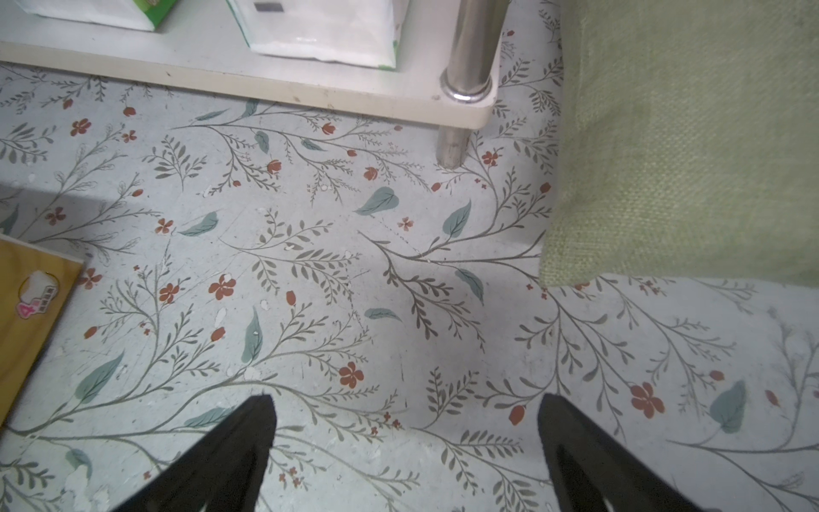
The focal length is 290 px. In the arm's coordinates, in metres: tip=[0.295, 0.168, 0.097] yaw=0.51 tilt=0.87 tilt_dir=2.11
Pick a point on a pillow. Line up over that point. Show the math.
Pillow: at (689, 158)
Where the gripper would land: (410, 400)
Offset right in the picture ≈ 0.113 m
Offset up in the picture ≈ 0.088 m
Picture right, in the arm's axes = (cos(yaw), sin(yaw)) = (cos(0.51), sin(0.51)) = (0.873, 0.488)
Picture up, in the arm's axes = (-sin(yaw), cos(yaw)) = (-0.488, 0.873)
Move = offset right * picture right + offset up * picture up = 0.113 * (0.873, 0.488) + 0.088 * (-0.488, 0.873) = (0.056, 0.132) m
Goal = tip + move = (0.295, 0.168) + (0.056, 0.132) = (0.351, 0.300) m
Length of the move = sqrt(0.056^2 + 0.132^2) = 0.143 m
Lined up before moving (within 0.02 m)? 0.143 >= 0.02, so no
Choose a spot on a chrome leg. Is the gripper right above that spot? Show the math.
Chrome leg: at (453, 137)
Where the gripper would land: (410, 400)
Offset right in the picture ≈ 0.029 m
Offset up in the picture ≈ 0.158 m
Picture right, in the arm's axes = (cos(yaw), sin(yaw)) = (cos(0.51), sin(0.51)) = (0.873, 0.488)
Picture up, in the arm's axes = (-sin(yaw), cos(yaw)) = (-0.488, 0.873)
Move = offset right * picture right + offset up * picture up = 0.029 * (0.873, 0.488) + 0.158 * (-0.488, 0.873) = (-0.052, 0.152) m
Goal = tip + move = (0.295, 0.168) + (-0.052, 0.152) = (0.243, 0.320) m
Length of the move = sqrt((-0.052)^2 + 0.152^2) = 0.161 m
Lined up (within 0.02 m)? 0.161 >= 0.02, so no
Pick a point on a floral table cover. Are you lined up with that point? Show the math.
Floral table cover: at (303, 267)
Where the gripper would land: (410, 400)
Offset right in the picture ≈ -0.077 m
Offset up in the picture ≈ 0.077 m
Picture right, in the arm's axes = (cos(yaw), sin(yaw)) = (cos(0.51), sin(0.51)) = (0.873, 0.488)
Picture up, in the arm's axes = (-sin(yaw), cos(yaw)) = (-0.488, 0.873)
Move = offset right * picture right + offset up * picture up = -0.077 * (0.873, 0.488) + 0.077 * (-0.488, 0.873) = (-0.105, 0.030) m
Goal = tip + move = (0.295, 0.168) + (-0.105, 0.030) = (0.190, 0.198) m
Length of the move = sqrt((-0.105)^2 + 0.030^2) = 0.109 m
Lined up (within 0.02 m)? 0.109 >= 0.02, so no
